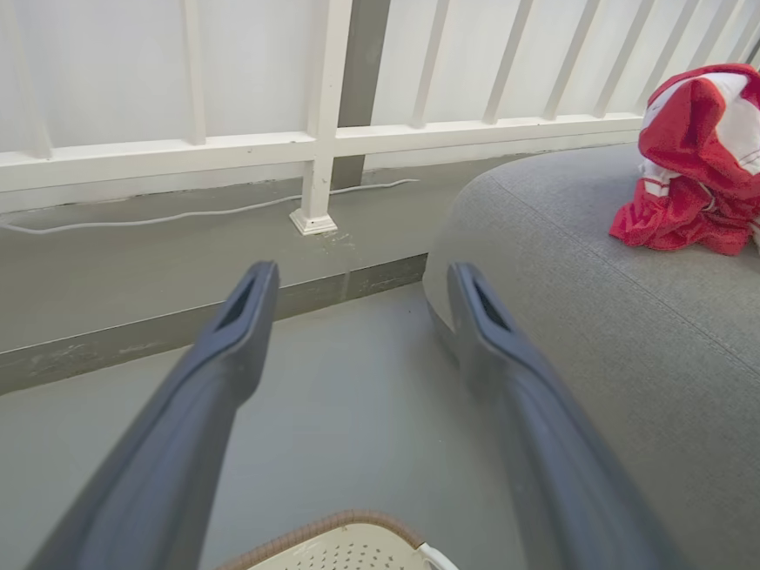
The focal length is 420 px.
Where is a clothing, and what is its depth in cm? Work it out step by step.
Position in the image: (723, 162)
Edges: (724, 254), (745, 64)
Size in the image = sqrt((745 - 724)**2 + (254 - 64)**2) = 191 px
Real size ~ 17.4 cm
Distance from the camera = focal length * real size / size in the image = 420 * 17.4 / 191 = 38.3 cm
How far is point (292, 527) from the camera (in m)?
0.471
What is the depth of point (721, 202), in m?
0.400
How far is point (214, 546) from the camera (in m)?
0.444
